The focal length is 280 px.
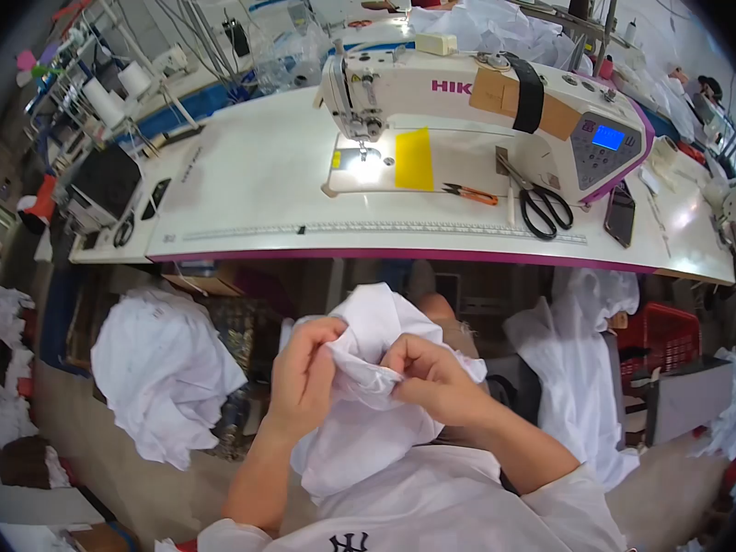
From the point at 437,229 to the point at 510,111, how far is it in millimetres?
228

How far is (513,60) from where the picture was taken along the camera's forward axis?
0.293 metres

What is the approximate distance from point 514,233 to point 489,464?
40.7 centimetres

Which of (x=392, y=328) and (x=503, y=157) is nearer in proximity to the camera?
(x=392, y=328)

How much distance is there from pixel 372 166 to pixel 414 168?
0.264ft

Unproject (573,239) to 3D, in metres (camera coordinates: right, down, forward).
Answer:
(0.373, -0.070, 0.413)

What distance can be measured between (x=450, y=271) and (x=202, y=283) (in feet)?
2.879

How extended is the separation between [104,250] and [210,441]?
683 millimetres

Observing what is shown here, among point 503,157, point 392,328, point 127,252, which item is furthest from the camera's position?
point 127,252

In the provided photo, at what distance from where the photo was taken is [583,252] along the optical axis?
1.316 ft

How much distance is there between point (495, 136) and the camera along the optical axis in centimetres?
51.0

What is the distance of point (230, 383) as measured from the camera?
681 mm

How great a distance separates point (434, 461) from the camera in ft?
1.186

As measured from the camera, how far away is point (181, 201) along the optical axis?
0.584 meters

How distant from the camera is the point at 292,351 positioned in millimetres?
265

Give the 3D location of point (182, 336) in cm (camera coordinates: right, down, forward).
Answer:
(-52.6, 16.9, 66.4)

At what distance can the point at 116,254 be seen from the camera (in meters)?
0.586

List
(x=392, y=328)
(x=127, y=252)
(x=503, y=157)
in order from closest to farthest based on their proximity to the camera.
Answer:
(x=392, y=328)
(x=503, y=157)
(x=127, y=252)

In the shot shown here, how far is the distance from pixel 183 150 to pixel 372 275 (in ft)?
2.880

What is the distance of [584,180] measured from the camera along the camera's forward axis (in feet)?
1.244

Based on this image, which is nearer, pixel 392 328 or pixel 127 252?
pixel 392 328

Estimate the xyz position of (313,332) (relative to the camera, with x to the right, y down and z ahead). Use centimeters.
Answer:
(-5.4, 5.7, 27.7)
